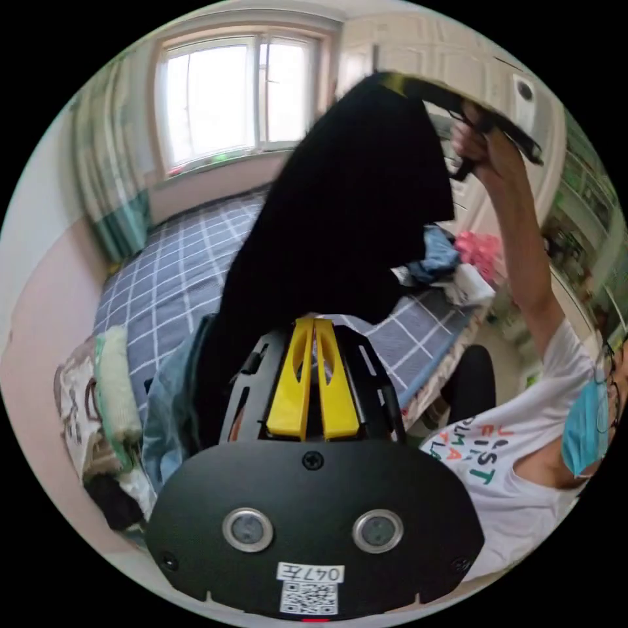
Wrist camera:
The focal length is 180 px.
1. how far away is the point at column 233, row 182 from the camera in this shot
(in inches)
roughly 55.9 in
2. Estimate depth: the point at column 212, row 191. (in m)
roughly 1.356 m
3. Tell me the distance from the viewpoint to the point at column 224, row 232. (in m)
roughly 1.103 m
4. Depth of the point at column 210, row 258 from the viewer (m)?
roughly 0.927 m
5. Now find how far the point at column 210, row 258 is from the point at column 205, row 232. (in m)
roughly 0.397 m
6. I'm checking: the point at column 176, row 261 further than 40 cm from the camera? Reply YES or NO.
YES
